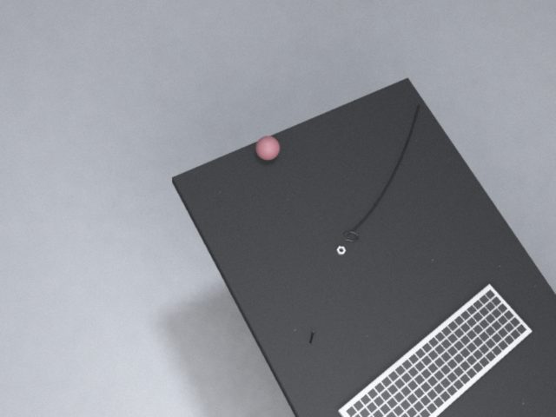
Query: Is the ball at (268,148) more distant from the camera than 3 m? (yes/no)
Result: No.
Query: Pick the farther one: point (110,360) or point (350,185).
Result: Point (110,360).
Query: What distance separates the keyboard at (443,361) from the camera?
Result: 1.53 m.
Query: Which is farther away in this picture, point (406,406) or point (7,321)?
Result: Point (7,321).
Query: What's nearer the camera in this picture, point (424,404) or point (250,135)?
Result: Point (424,404).
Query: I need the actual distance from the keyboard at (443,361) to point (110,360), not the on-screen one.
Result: 1.14 m.
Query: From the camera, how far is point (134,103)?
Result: 2.64 m.
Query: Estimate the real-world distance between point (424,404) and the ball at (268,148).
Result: 0.63 m.
